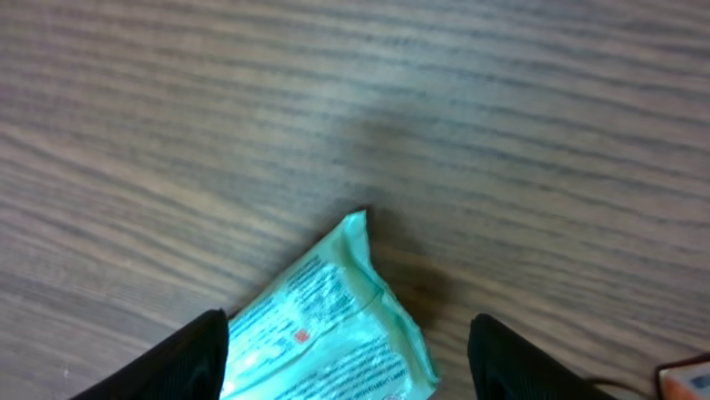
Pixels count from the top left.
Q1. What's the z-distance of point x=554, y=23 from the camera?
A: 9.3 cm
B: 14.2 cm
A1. B: 14.2 cm

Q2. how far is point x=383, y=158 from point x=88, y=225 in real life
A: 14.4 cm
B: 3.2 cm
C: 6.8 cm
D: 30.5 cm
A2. A: 14.4 cm

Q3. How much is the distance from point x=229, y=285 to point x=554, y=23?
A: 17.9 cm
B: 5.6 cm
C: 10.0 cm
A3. A: 17.9 cm

